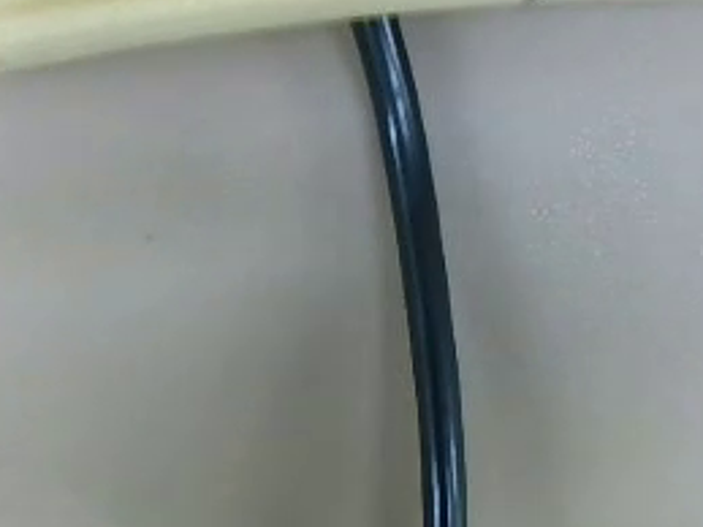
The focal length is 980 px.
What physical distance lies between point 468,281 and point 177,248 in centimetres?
4.5

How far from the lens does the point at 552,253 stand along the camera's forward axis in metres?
0.15

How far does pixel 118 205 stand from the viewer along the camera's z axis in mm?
151

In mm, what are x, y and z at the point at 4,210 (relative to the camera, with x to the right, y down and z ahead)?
(-55, -10, 151)

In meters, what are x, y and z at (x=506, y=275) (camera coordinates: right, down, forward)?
(0.024, 0.002, 0.152)

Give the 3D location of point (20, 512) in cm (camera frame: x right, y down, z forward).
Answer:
(-5.7, 4.1, 15.9)

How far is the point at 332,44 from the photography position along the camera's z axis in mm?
144

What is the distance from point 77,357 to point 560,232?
79 mm

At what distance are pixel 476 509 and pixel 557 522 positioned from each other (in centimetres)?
1.4

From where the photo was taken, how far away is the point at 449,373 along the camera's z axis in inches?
5.72

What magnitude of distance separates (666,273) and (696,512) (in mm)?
42

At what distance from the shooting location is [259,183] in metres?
0.15

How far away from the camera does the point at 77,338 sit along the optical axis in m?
0.15

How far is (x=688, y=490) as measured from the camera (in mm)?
156

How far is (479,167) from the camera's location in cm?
14.9

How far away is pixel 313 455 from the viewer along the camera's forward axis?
0.514 ft

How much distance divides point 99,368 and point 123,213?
25 mm

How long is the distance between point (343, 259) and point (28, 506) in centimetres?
6.8
